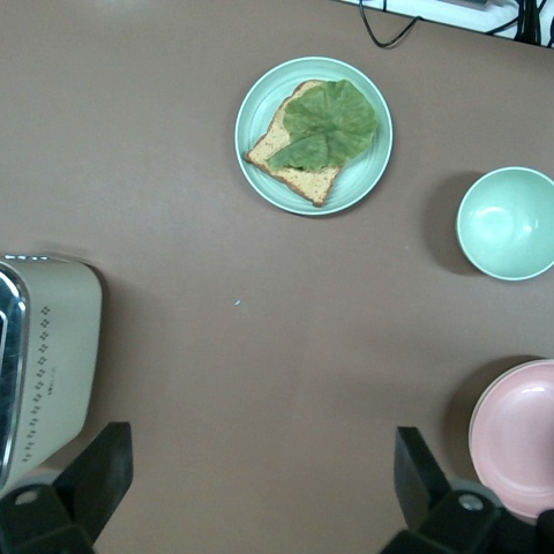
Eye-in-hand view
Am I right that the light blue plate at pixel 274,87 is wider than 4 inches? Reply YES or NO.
YES
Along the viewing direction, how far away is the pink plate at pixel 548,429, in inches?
22.4
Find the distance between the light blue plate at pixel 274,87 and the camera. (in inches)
22.6
